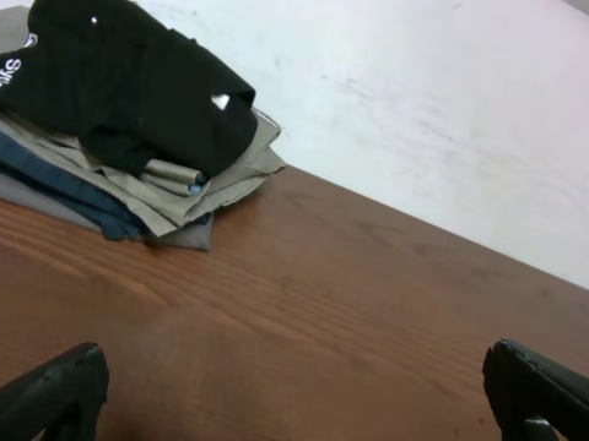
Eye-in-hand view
the spot at [502, 376]/the spot at [567, 243] farther from lens	spot at [567, 243]
the spot at [226, 216] → the spot at [567, 243] length (metres)	0.593
the spot at [226, 216] range from camera (metres)	0.428
the spot at [432, 402] depth (from camera) (metres)	0.338
estimated depth of the spot at [286, 185] (metres)	0.548
